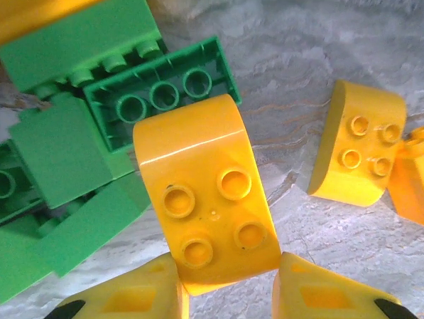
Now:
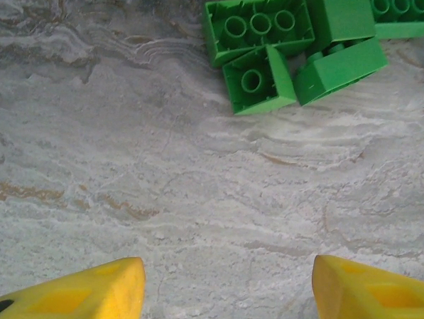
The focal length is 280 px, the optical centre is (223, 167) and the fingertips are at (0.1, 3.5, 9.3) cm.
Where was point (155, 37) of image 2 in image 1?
out of view
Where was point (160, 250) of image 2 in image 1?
out of view
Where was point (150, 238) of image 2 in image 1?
out of view
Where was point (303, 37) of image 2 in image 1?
[29, 201]
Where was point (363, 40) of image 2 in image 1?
[105, 186]
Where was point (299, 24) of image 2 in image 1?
[24, 181]
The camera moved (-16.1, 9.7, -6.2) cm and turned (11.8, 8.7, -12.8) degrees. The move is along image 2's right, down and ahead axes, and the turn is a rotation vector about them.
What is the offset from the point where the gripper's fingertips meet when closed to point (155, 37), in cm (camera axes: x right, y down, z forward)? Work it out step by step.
In image 1: out of view, so can't triangulate
Estimated depth ≈ 17.6 cm
Right of the camera = (x - centre x) * depth / focal length = (155 - 223) * 17.6 / 280 = -4.3 cm
Down from the camera = (y - centre y) * depth / focal length = (37 - 167) * 17.6 / 280 = -8.2 cm
Offset = (right, down, depth) - fingertips = (-4.3, -8.2, 17.6) - (0.1, 3.5, 9.3) = (-4.4, -11.7, 8.3) cm
Between the fingers? no
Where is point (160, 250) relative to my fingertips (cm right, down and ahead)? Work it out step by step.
In image 1: out of view, so can't triangulate
Estimated depth ≈ 16.7 cm
Right of the camera = (x - centre x) * depth / focal length = (160 - 223) * 16.7 / 280 = -3.8 cm
Down from the camera = (y - centre y) * depth / focal length = (250 - 167) * 16.7 / 280 = 5.0 cm
Offset = (right, down, depth) - fingertips = (-3.8, 5.0, 16.7) - (0.1, 3.5, 9.3) = (-3.9, 1.5, 7.4) cm
Between the fingers? no
